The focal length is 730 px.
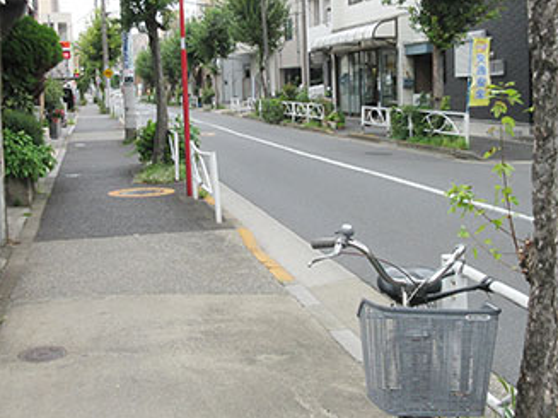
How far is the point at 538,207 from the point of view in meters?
2.52

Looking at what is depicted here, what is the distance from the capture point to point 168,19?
47.5 ft

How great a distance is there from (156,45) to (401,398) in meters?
12.8

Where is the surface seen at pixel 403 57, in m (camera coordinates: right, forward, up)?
(4.78, 27.74, 5.84)

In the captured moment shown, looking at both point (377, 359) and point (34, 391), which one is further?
point (34, 391)

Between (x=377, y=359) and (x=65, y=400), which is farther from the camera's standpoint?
(x=65, y=400)

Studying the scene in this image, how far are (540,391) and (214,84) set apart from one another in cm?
6313

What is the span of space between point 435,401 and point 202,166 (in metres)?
8.92

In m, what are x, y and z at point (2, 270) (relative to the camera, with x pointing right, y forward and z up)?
(-2.75, 7.25, -0.60)

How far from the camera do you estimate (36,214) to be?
412 inches

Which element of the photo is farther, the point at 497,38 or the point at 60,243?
the point at 497,38

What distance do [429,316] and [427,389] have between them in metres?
0.26

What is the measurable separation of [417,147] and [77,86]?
55879 millimetres

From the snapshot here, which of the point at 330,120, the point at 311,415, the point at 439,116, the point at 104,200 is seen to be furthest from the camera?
the point at 330,120

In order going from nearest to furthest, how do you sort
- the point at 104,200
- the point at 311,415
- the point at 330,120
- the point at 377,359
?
the point at 377,359, the point at 311,415, the point at 104,200, the point at 330,120

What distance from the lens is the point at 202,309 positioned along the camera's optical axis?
6.01 meters

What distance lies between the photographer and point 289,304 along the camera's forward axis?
6.25 m

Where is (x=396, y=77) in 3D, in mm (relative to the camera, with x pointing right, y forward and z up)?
(4708, 28961, 5271)

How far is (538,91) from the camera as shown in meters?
2.46

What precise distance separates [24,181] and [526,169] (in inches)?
385

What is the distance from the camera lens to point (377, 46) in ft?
97.7

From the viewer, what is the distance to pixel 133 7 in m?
13.6

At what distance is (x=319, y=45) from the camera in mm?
32971
